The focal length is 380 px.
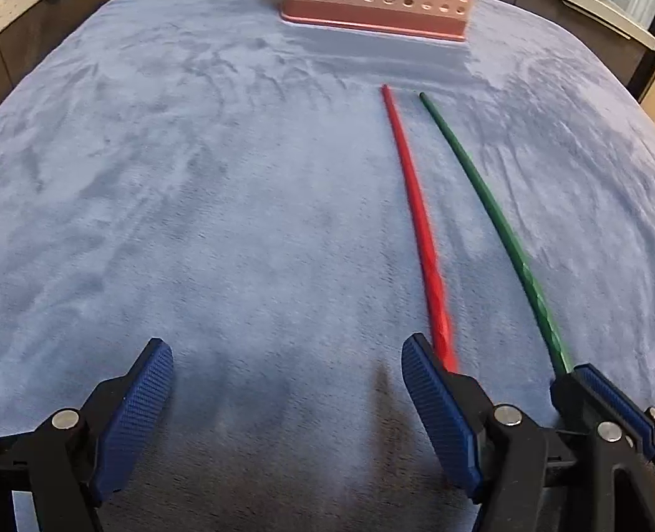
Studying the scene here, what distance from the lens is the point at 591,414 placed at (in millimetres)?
122

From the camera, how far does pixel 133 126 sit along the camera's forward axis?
19.5 centimetres

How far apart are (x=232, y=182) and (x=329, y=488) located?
144mm

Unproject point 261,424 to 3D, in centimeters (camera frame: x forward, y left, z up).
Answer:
(12.8, 2.2, -5.7)

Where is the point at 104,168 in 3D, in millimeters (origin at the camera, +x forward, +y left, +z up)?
(176, 119, 52)

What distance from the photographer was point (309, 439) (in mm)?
127

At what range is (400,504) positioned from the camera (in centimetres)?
11.8

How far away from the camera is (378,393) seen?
14.0 centimetres

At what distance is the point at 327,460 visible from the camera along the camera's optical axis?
12.4 cm

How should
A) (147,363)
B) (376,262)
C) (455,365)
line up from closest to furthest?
(147,363)
(455,365)
(376,262)

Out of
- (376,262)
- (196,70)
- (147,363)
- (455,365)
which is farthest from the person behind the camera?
(196,70)

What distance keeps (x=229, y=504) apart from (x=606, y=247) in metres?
0.246

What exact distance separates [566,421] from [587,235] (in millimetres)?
123

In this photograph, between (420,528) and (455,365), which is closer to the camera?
(420,528)

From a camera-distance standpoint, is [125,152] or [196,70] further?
[196,70]

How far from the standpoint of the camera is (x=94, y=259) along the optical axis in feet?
0.488

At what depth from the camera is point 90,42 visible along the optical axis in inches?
9.82

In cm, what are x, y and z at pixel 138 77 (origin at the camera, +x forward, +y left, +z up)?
(22.2, 13.0, 13.2)

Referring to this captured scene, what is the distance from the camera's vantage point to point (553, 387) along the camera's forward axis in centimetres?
14.6

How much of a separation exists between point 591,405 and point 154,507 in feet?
0.561

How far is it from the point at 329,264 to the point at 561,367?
121mm

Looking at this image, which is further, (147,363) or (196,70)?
(196,70)

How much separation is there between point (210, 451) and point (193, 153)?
14.7cm
